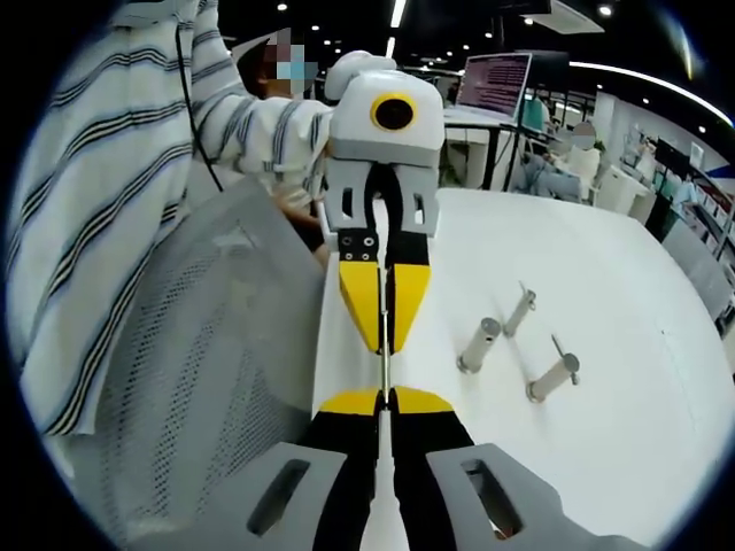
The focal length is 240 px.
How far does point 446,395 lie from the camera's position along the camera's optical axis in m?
0.20

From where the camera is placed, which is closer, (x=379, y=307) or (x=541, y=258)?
(x=379, y=307)

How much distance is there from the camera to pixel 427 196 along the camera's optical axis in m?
0.15

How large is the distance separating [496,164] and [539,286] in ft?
6.23

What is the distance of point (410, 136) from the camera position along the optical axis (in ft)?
0.44

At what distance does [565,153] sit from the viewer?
1.60 metres

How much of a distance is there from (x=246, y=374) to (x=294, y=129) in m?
0.24

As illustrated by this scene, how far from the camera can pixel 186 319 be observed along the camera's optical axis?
5.62 inches

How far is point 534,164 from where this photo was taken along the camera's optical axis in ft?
5.23

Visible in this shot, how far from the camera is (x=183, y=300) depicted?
143 mm

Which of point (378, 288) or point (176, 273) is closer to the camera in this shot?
point (378, 288)

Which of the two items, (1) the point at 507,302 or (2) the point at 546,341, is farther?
(1) the point at 507,302

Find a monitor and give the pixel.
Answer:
[494, 80]

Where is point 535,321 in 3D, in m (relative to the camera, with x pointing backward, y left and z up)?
(-0.254, -0.193, -0.051)

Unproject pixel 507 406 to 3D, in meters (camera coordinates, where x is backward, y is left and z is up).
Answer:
(-0.184, -0.120, -0.119)

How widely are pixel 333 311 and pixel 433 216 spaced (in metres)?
0.17

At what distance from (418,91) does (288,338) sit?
9.49 inches

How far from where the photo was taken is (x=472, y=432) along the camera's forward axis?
0.17m
